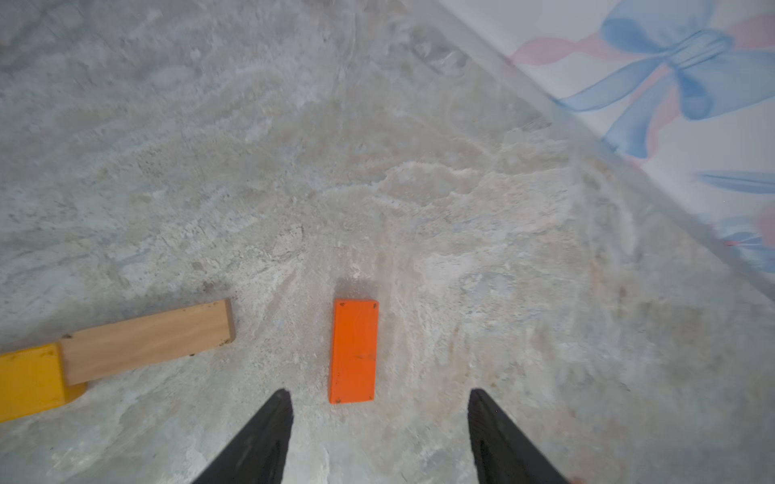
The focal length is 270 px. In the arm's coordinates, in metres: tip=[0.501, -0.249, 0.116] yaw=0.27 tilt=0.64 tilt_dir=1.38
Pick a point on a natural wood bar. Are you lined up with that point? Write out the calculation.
Natural wood bar: at (146, 341)
Where the gripper would land, going straight down: (342, 343)
Gap right in the image ≈ -0.103 m
Gap up in the image ≈ 0.009 m
Image right, in the arm's axes = (cos(yaw), sin(yaw)) = (cos(0.27), sin(0.27)) = (0.964, 0.267)
Image up, in the arm's axes = (-sin(yaw), cos(yaw)) = (-0.267, 0.964)
Move = gap right × image right + gap up × image up = -0.103 × (0.964, 0.267) + 0.009 × (-0.267, 0.964) = (-0.102, -0.019) m
New position = tip + move = (0.501, -0.249) + (-0.102, -0.019) = (0.399, -0.268) m
Distance to move = √((-0.102)² + (-0.019)²) = 0.104 m
Lined up (within 0.02 m)? 0.104 ≥ 0.02, so no
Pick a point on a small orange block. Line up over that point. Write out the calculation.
Small orange block: at (355, 350)
Where the gripper would land, going straight down: (342, 343)
Gap right in the image ≈ 0.008 m
Gap up in the image ≈ -0.004 m
Image right, in the arm's axes = (cos(yaw), sin(yaw)) = (cos(0.27), sin(0.27)) = (0.964, 0.267)
Image up, in the arm's axes = (-sin(yaw), cos(yaw)) = (-0.267, 0.964)
Move = gap right × image right + gap up × image up = 0.008 × (0.964, 0.267) + (-0.004) × (-0.267, 0.964) = (0.009, -0.002) m
New position = tip + move = (0.501, -0.249) + (0.009, -0.002) = (0.510, -0.251) m
Distance to move = √(0.009² + (-0.002)²) = 0.009 m
Lined up before the move (within 0.02 m)? 0.009 < 0.02, so yes
